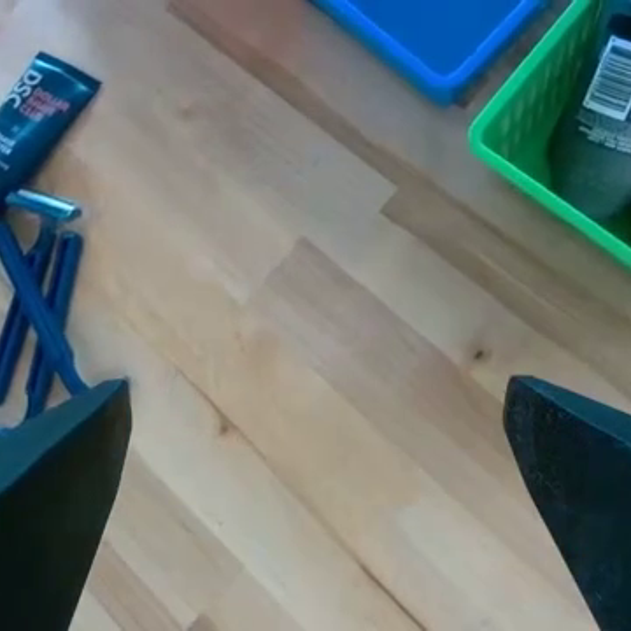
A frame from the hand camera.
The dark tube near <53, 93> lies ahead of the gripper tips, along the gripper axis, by 22 cm.
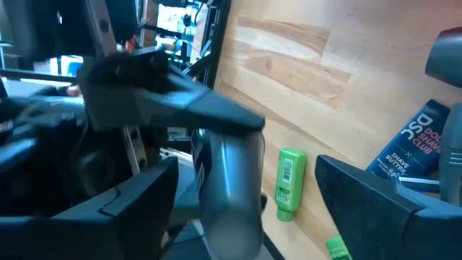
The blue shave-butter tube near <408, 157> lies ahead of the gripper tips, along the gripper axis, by 8 cm.
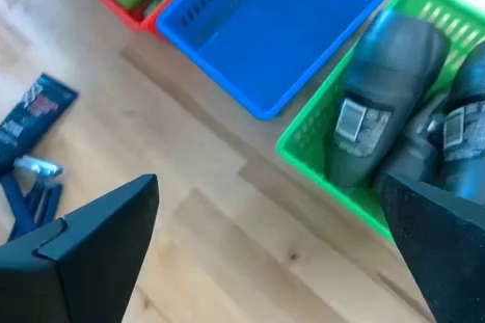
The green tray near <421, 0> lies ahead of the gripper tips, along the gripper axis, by 15 cm.
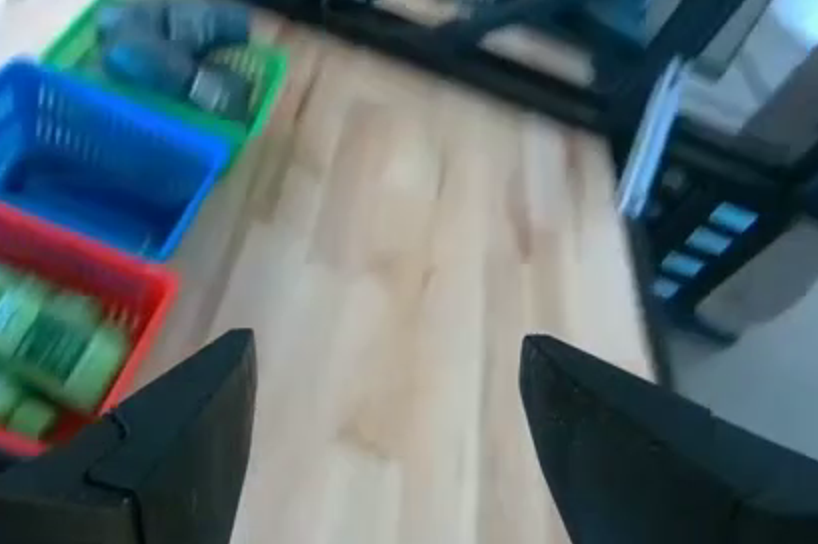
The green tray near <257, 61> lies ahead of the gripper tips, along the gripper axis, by 44 cm.
